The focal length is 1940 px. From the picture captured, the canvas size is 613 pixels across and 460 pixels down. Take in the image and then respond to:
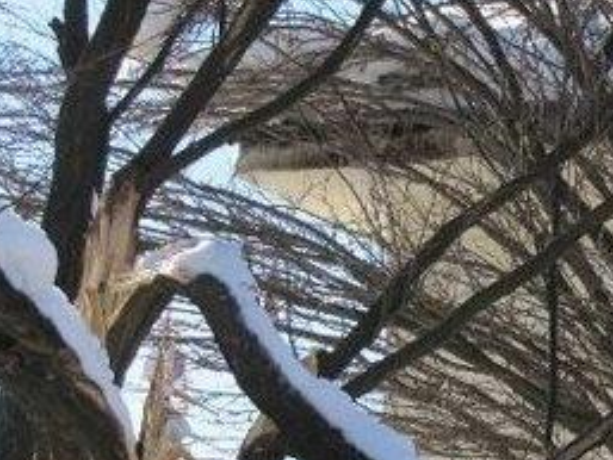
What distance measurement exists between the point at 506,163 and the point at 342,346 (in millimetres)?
1736

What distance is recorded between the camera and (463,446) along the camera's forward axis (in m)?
7.71

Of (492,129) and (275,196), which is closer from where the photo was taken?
(492,129)

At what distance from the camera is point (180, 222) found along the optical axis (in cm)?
768

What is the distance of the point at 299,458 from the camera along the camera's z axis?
168 inches

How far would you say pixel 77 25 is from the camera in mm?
6074

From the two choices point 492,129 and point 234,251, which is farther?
point 492,129

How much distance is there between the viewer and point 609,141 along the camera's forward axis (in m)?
6.48

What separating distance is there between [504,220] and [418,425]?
3.49 feet

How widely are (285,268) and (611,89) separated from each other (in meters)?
2.12

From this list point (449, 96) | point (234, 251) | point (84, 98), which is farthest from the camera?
point (449, 96)

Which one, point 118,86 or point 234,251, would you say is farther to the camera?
point 118,86

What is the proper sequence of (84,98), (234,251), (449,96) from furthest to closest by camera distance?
(449,96)
(84,98)
(234,251)

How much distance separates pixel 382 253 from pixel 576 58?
164 centimetres

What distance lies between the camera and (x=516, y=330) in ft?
23.7

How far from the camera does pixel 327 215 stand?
7.97 m

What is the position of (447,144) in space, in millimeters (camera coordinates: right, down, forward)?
(520, -318, 7174)

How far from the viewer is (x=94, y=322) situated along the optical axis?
4491mm

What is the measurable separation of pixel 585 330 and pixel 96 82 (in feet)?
7.50

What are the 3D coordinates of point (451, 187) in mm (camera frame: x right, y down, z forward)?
(539, -159, 7186)

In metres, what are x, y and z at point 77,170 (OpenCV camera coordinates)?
(-0.66, -0.17, 5.72)

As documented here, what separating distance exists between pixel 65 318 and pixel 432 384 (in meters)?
3.86

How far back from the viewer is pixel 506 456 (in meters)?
7.56
